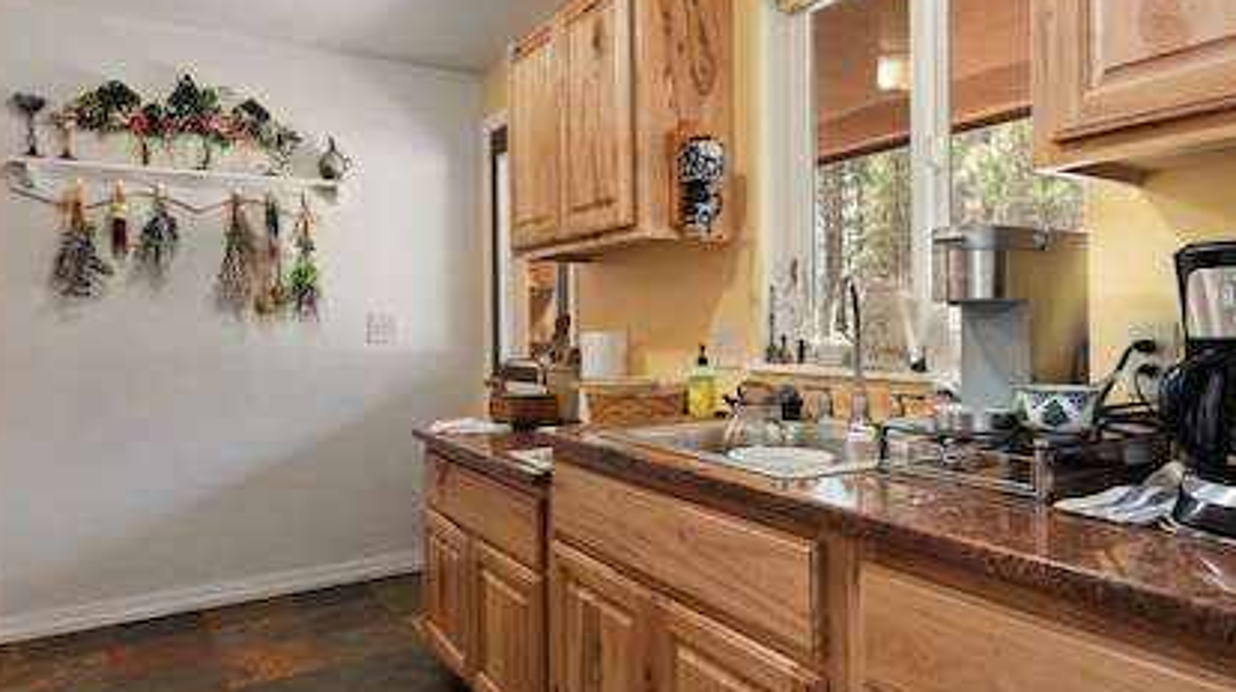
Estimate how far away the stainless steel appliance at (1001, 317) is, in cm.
138.8
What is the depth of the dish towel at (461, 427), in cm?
256.4
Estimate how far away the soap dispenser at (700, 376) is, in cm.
219.7
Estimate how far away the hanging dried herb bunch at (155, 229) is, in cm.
320.9
